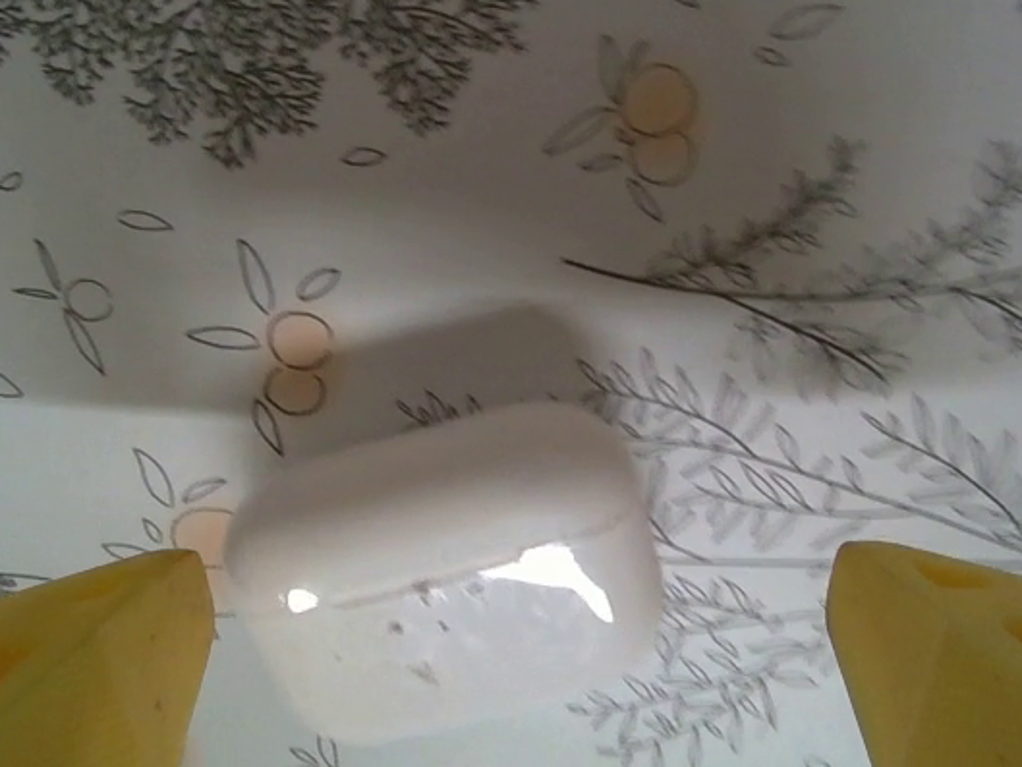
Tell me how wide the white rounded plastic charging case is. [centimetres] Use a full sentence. The white rounded plastic charging case has a width of 4.1 cm.
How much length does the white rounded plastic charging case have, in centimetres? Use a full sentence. The longest measurement of the white rounded plastic charging case is around 5.7 cm.
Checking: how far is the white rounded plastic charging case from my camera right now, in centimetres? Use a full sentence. The white rounded plastic charging case lies at roughly 9.8 cm from the camera.
